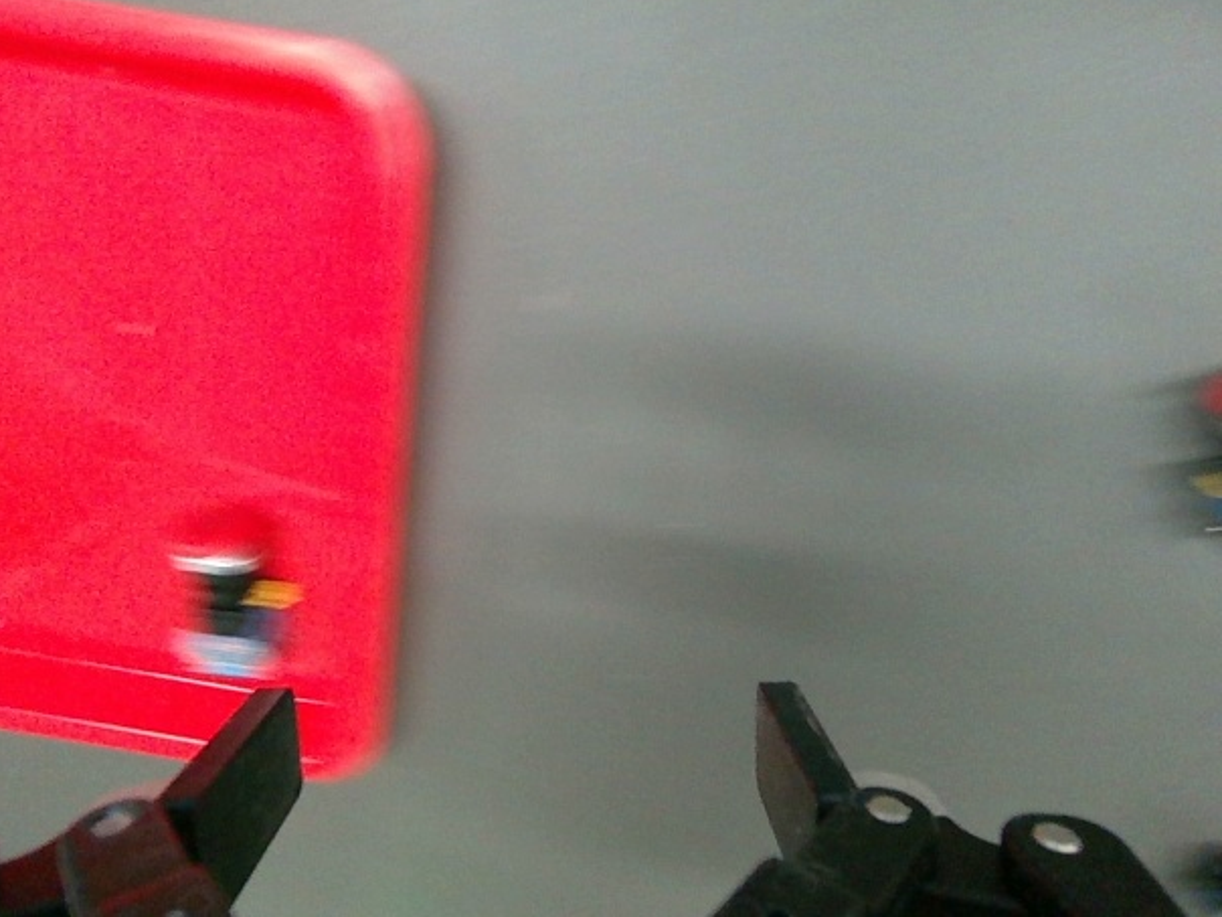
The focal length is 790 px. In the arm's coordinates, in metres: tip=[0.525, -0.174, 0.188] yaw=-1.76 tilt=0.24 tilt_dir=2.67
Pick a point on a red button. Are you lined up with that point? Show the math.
Red button: pixel (231, 598)
Where the gripper would land: (585, 446)
Gap right in the image ≈ -0.162 m
Gap up in the image ≈ -0.068 m
Image right, in the arm's axes = (cos(yaw), sin(yaw)) = (cos(-1.76), sin(-1.76)) = (-0.188, -0.982)
Image up, in the arm's axes = (-sin(yaw), cos(yaw)) = (0.982, -0.188)
Move = gap right × image right + gap up × image up = -0.162 × (-0.188, -0.982) + (-0.068) × (0.982, -0.188) = (-0.036, 0.172) m
Goal = tip + move = (0.525, -0.174) + (-0.036, 0.172) = (0.489, -0.002) m
Length of the move = √((-0.036)² + 0.172²) = 0.176 m
Lined up (within 0.02 m)? 0.176 ≥ 0.02, so no
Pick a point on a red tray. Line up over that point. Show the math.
Red tray: pixel (110, 249)
Where the gripper would land: (585, 446)
Gap right in the image ≈ -0.198 m
Gap up in the image ≈ 0.087 m
Image right, in the arm's axes = (cos(yaw), sin(yaw)) = (cos(-1.76), sin(-1.76)) = (-0.188, -0.982)
Image up, in the arm's axes = (-sin(yaw), cos(yaw)) = (0.982, -0.188)
Move = gap right × image right + gap up × image up = -0.198 × (-0.188, -0.982) + 0.087 × (0.982, -0.188) = (0.123, 0.178) m
Goal = tip + move = (0.525, -0.174) + (0.123, 0.178) = (0.648, 0.004) m
Length of the move = √(0.123² + 0.178²) = 0.216 m
Lined up before the move (within 0.02 m)? 0.216 ≥ 0.02, so no
